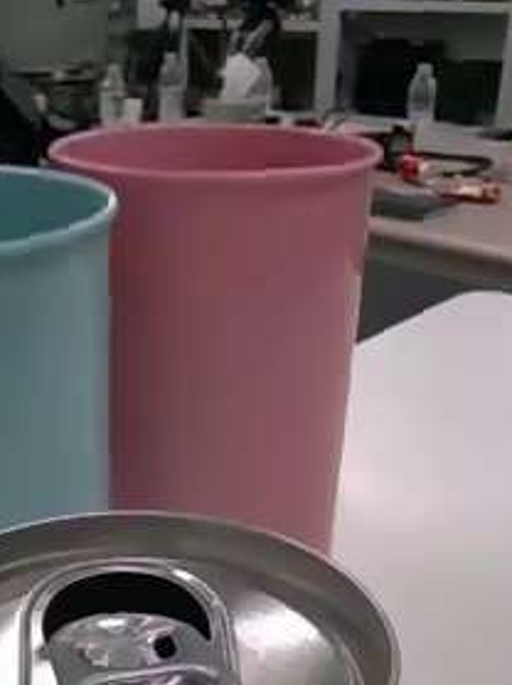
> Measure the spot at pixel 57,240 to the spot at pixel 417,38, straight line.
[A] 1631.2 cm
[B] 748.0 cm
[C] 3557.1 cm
B
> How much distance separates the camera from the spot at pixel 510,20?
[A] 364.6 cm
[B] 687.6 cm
B
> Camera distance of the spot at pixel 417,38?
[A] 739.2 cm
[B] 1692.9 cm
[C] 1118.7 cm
A
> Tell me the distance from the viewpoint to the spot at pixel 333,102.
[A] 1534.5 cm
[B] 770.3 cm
B
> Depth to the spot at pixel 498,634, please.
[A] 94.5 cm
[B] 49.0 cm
B
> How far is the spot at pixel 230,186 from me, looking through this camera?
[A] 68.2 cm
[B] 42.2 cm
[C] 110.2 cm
B
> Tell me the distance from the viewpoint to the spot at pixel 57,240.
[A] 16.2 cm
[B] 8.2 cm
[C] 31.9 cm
C
